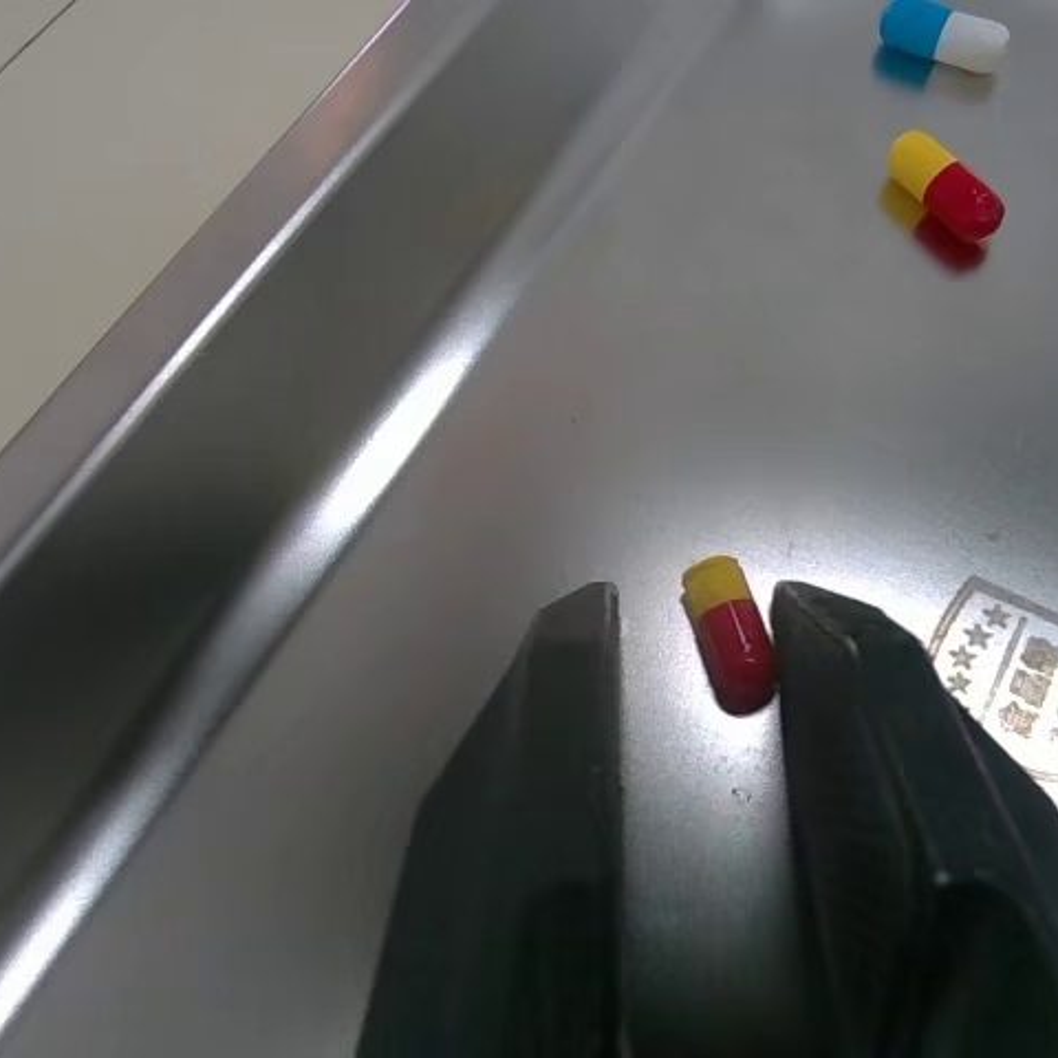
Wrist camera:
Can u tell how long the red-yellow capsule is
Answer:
about 1.9 centimeters
